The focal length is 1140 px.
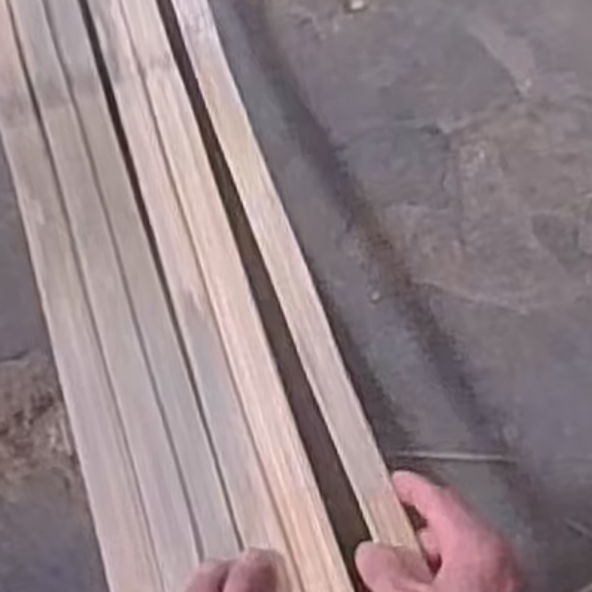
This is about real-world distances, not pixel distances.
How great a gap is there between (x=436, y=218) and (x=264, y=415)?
0.179 metres

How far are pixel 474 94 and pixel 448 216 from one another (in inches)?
3.51

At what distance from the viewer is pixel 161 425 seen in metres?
0.575

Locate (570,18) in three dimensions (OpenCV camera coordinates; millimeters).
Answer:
(175, -177, 751)

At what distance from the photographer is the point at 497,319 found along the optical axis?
0.650 m

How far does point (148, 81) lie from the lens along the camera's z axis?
705 millimetres

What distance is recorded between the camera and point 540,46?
0.740 metres

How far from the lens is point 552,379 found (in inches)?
24.89

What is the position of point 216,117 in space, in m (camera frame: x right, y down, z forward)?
(-0.047, -0.104, 0.667)

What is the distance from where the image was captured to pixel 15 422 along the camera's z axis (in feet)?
2.043

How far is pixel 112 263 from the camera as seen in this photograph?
24.85 inches

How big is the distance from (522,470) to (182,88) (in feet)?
0.992

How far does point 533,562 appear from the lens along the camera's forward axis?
0.586 m

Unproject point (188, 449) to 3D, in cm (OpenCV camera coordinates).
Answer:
(-5.4, 7.7, 56.7)

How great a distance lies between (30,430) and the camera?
62.0 centimetres
